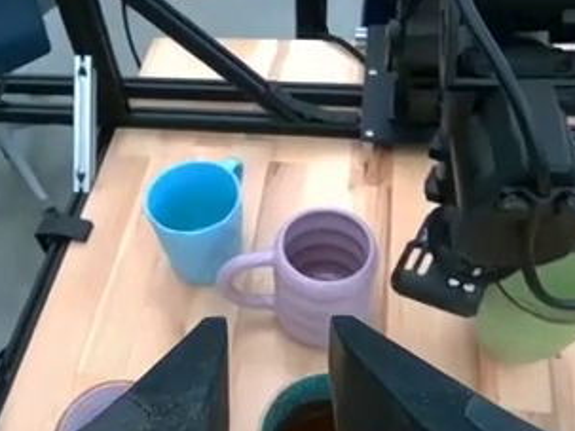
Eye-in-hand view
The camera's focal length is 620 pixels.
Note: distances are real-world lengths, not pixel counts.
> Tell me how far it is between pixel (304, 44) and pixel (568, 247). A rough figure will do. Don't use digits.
five hundred ninety-five millimetres
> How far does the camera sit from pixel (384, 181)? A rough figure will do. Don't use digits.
six hundred eighty-four millimetres
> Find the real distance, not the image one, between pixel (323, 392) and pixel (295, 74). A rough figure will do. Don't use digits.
four hundred seventy-six millimetres
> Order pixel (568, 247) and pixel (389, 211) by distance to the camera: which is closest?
pixel (568, 247)
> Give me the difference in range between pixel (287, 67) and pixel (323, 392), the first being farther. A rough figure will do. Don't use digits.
three hundred seventy-six millimetres
